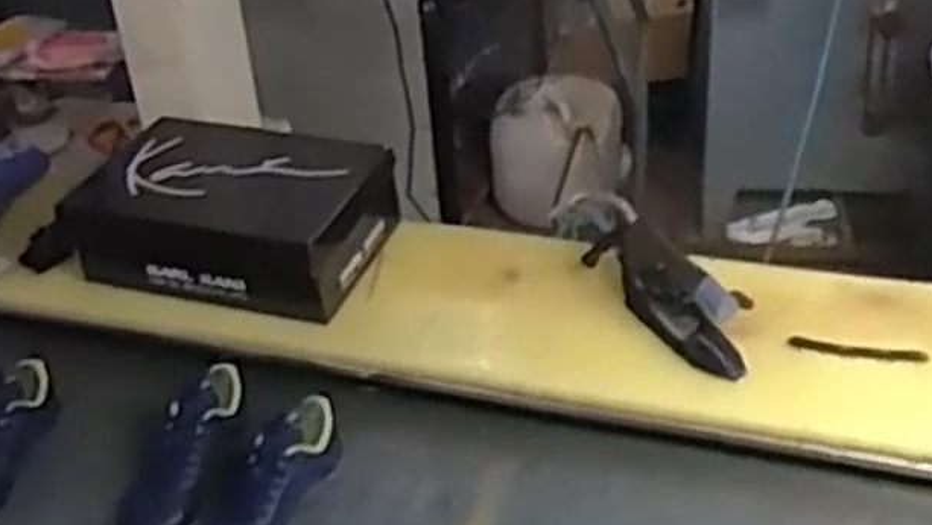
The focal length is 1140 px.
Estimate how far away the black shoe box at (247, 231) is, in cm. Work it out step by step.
Endpoints: (71, 190), (383, 243)
Physical size ≈ 40.0 cm
Size in pixels = √((383 - 71)² + (243 - 190)²) = 316 px
Depth = focal length · physical size / size in pixels = 1140 · 40.0 / 316 = 144.3 cm
